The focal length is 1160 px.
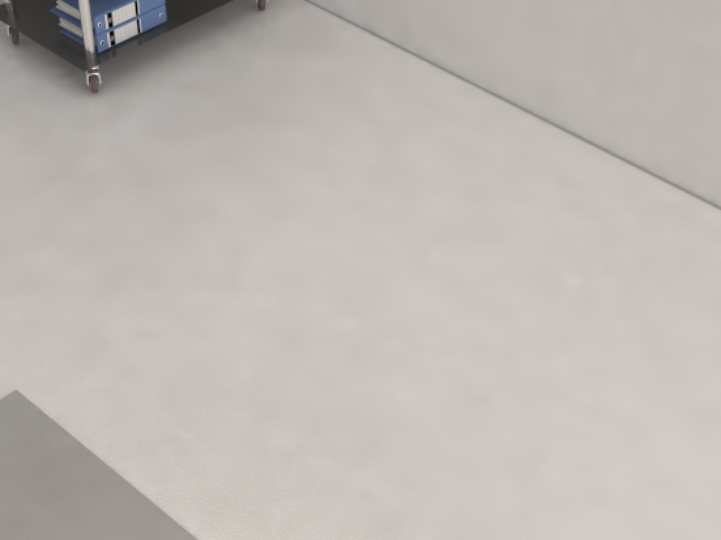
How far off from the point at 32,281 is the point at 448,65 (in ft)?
5.96

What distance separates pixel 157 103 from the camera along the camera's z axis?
4180 millimetres

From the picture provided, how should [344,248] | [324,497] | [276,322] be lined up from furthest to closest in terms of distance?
[344,248] > [276,322] > [324,497]

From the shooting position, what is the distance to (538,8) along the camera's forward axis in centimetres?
400

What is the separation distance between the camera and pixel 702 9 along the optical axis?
11.7ft

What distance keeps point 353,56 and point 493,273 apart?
4.24 feet

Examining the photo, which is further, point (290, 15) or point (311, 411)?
point (290, 15)

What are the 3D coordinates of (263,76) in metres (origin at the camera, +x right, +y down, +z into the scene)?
(-0.36, -0.73, 4.35)

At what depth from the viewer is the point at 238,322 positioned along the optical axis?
3386mm

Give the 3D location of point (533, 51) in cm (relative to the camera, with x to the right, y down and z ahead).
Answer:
(62, -78, 411)

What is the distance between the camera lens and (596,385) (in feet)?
10.7

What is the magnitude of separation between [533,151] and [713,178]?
2.06 ft

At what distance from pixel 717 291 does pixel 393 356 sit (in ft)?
3.51

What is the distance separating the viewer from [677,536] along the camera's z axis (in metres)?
2.90

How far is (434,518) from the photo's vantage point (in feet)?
9.55

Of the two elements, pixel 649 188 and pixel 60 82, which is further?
pixel 60 82

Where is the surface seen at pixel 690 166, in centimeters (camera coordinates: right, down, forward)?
(112, -35, 390)

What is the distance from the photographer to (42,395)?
3.15 metres

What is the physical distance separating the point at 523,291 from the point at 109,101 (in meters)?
1.68

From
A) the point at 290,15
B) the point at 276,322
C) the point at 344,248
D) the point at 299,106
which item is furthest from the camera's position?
the point at 290,15

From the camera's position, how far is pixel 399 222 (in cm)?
376

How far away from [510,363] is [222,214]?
1.07 metres

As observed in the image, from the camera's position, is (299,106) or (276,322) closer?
(276,322)
